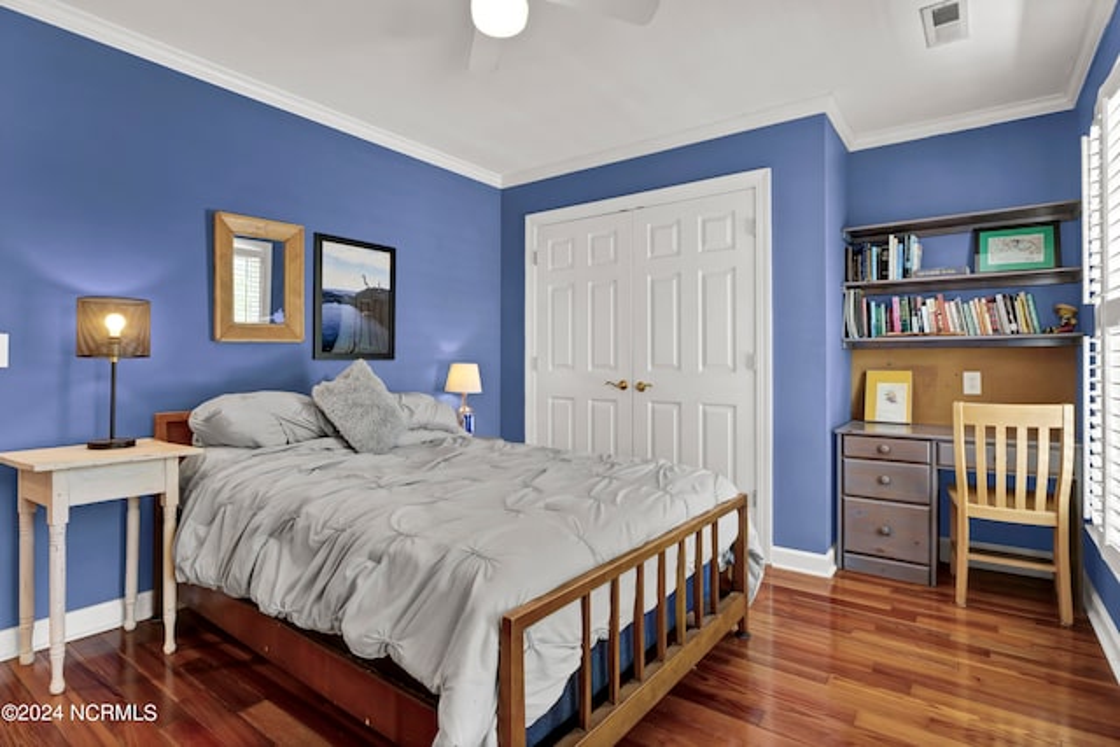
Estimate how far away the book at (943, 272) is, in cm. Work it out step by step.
Edge pixels: (911, 274), (969, 270)
True span ~ 34.0 cm
Apparent span = sqrt((969 - 911)**2 + (274 - 270)**2) = 58 px
Focal length ~ 590 px
Depth = focal length * true span / apparent span = 590 * 34.0 / 58 = 345.9 cm
